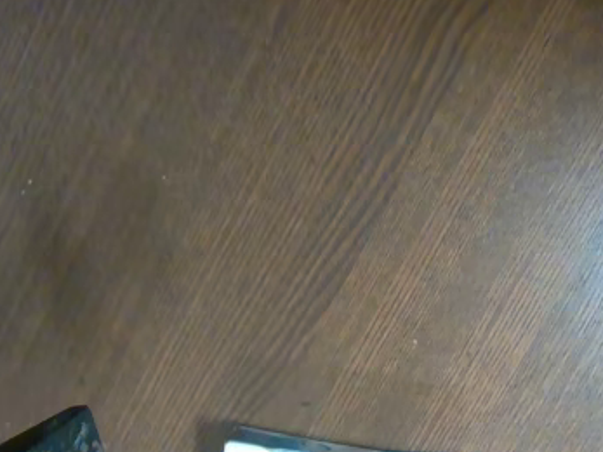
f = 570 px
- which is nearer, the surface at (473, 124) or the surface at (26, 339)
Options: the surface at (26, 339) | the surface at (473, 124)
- the surface at (473, 124)
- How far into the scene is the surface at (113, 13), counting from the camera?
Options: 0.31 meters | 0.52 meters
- 0.31 meters
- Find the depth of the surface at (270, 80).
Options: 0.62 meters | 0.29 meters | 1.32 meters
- 0.29 meters
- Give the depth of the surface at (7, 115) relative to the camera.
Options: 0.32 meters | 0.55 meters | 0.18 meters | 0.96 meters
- 0.32 meters
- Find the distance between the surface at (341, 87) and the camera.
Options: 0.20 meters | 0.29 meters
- 0.29 meters
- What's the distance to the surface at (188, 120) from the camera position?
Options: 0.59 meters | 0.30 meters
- 0.30 meters
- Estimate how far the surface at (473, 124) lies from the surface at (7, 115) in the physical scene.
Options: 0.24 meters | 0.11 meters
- 0.24 meters
